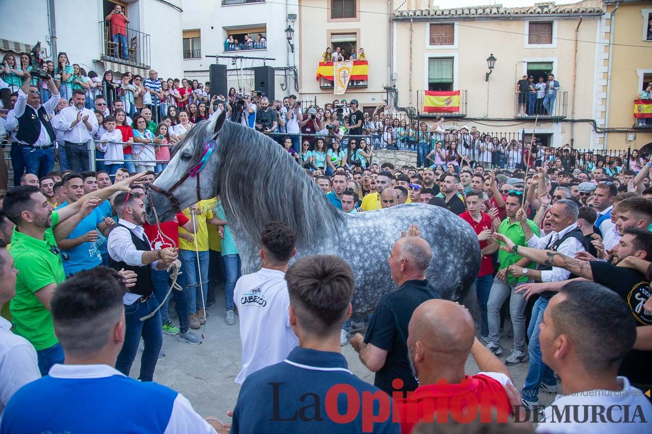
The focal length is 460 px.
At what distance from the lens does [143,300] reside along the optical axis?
4258mm

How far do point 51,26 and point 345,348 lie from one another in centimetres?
1392

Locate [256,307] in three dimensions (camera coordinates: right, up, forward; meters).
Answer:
(-0.42, -0.55, 2.76)

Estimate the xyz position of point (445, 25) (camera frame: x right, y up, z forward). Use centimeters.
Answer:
(671, 1076, 2553)

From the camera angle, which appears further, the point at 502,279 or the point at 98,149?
the point at 98,149

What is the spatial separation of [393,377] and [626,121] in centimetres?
2805

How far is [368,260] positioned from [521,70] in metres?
25.3

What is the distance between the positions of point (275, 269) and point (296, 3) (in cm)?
2512

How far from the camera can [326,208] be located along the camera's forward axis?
4113 millimetres

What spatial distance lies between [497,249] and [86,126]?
819 cm

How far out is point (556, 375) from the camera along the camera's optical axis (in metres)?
2.05

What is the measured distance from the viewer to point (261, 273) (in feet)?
9.41

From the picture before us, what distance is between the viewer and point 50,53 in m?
13.9

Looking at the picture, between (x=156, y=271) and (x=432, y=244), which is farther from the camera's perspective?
(x=156, y=271)

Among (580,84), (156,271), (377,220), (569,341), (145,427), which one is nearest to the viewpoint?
(145,427)

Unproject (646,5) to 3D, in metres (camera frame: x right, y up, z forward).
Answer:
(17.20, 11.34, 24.44)

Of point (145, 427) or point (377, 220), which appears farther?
point (377, 220)

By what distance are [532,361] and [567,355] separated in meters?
2.79

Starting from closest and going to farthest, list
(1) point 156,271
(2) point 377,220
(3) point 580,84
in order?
(2) point 377,220 → (1) point 156,271 → (3) point 580,84

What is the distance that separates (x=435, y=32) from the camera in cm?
2558

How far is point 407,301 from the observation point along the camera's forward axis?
8.84 ft

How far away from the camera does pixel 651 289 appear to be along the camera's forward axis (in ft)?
9.56

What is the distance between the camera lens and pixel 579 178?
449 inches
